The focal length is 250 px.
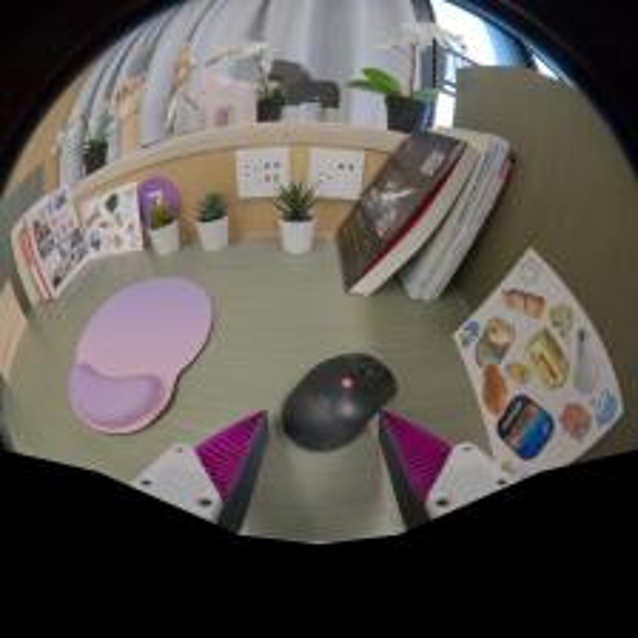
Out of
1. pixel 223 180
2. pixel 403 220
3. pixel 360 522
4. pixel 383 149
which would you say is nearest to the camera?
pixel 360 522

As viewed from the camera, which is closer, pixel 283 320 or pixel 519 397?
pixel 519 397

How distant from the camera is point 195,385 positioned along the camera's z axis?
217mm

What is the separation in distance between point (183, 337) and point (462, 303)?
379 mm

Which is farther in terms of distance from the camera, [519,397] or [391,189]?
[391,189]

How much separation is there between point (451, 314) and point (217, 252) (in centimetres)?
38.3

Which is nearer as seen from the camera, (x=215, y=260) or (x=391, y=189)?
(x=391, y=189)

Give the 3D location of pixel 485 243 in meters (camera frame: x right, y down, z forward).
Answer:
(0.224, -0.101, 0.271)

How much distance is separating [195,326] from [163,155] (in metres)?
0.333

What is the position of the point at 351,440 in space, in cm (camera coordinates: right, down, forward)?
(2.6, 9.9, 18.4)

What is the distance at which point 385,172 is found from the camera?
1.094 feet

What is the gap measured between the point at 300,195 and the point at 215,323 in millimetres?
228

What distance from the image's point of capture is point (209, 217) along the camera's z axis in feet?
1.188

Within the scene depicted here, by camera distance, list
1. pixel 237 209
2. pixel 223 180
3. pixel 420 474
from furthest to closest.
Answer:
pixel 237 209 → pixel 223 180 → pixel 420 474

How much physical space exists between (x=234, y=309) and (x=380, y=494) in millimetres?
257

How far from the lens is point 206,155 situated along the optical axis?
323 mm

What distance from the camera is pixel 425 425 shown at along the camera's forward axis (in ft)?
0.655

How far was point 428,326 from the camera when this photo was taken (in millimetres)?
294

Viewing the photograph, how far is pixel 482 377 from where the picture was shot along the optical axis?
0.221 metres

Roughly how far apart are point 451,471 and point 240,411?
179 millimetres

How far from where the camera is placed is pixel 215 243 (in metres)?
0.387

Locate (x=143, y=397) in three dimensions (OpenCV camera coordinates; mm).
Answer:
(-167, 75, 184)

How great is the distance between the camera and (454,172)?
19.8 centimetres
